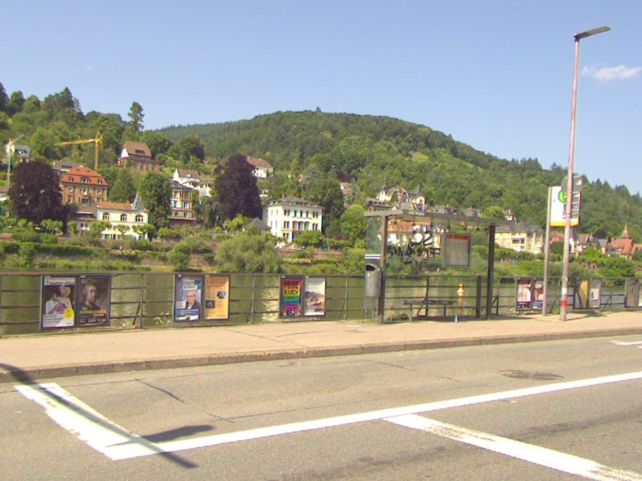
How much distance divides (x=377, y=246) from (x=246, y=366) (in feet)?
22.3

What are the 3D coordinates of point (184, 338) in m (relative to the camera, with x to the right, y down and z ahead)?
(-2.18, 1.49, 10.24)

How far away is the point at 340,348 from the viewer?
10776 mm

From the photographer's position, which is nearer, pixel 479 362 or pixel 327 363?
pixel 327 363

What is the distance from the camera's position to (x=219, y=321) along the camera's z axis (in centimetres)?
1315

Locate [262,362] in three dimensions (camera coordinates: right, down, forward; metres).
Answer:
(-0.84, 1.66, 9.24)

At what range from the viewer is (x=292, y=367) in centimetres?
906

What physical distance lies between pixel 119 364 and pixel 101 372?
1.78 feet

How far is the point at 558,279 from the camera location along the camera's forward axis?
18.0 metres

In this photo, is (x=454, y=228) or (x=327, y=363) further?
(x=454, y=228)

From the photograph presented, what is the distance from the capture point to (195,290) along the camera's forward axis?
42.8ft

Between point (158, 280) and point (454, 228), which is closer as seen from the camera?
point (158, 280)

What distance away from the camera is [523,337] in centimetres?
1355

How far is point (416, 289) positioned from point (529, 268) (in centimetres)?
451

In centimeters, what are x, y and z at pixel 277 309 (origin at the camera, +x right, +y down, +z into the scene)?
(-98, 147, 1454)

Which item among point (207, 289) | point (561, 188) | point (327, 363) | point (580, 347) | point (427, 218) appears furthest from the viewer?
point (561, 188)

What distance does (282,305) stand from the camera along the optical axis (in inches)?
577

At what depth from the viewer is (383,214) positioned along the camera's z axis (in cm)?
1536

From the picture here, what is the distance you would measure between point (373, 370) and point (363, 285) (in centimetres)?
568

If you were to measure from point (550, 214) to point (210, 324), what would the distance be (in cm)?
1130

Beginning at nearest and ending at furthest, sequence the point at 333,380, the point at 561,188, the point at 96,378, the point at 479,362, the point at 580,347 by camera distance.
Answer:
the point at 96,378, the point at 333,380, the point at 479,362, the point at 580,347, the point at 561,188

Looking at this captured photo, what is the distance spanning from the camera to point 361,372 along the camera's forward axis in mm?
8835

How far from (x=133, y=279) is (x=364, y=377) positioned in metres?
5.44
